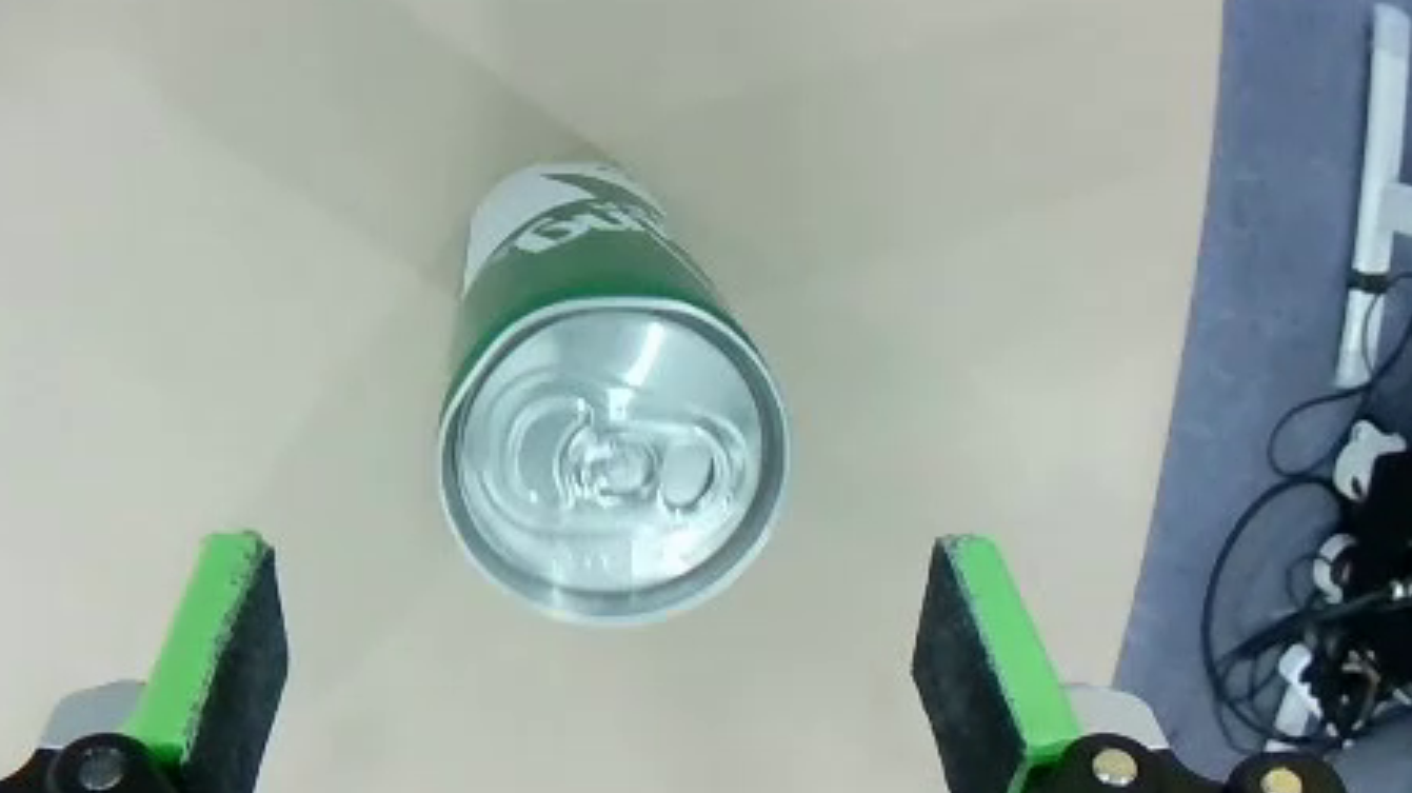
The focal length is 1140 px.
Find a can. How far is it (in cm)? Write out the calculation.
Location: (611, 415)
Endpoints: (454, 371), (785, 423)
Size in the image = sqrt((785 - 454)^2 + (423 - 371)^2) = 335 px
True size ≈ 5.0 cm
Depth = focal length * true size / size in the image = 1140 * 5.0 / 335 = 17.0 cm
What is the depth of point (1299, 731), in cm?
136.1
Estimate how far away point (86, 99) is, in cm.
27.5
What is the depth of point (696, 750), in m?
0.336
